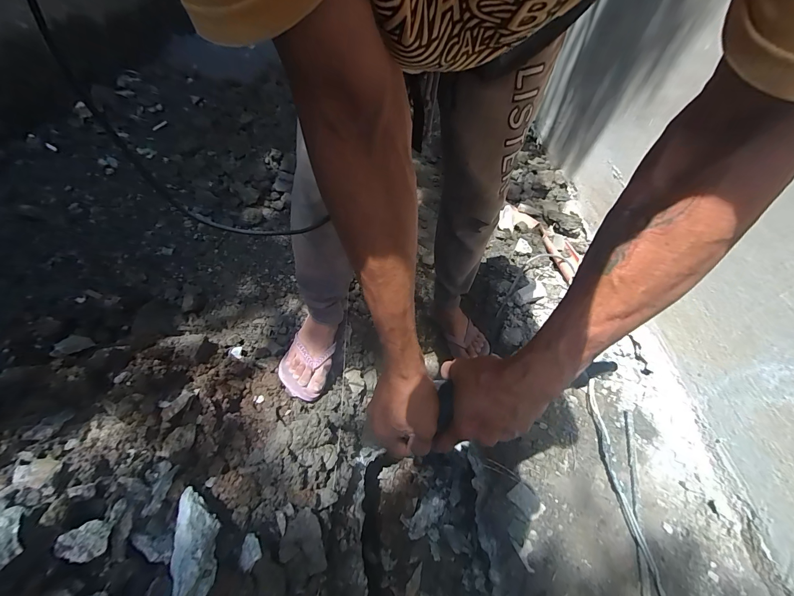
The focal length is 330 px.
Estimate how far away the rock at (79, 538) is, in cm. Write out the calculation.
Opposite edges: (55, 555), (111, 527)
Actual size ≈ 7.2 cm
Apparent size = √((111 − 55)² + (555 − 527)²) = 63 px
Distance from the camera = focal length × actual size / apparent size = 330 × 7.2 / 63 = 37.7 cm
